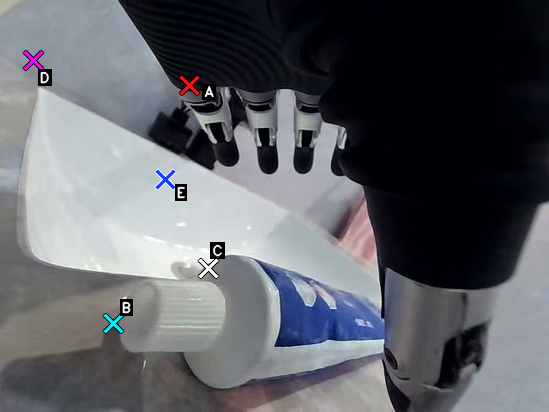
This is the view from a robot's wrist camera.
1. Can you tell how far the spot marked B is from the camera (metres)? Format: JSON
{"answer_m": 0.075}
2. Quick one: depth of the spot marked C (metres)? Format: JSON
{"answer_m": 0.079}
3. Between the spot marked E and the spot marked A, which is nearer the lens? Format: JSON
{"answer": "spot marked A"}
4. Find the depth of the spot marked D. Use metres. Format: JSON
{"answer_m": 0.302}
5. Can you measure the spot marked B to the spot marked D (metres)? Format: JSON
{"answer_m": 0.399}
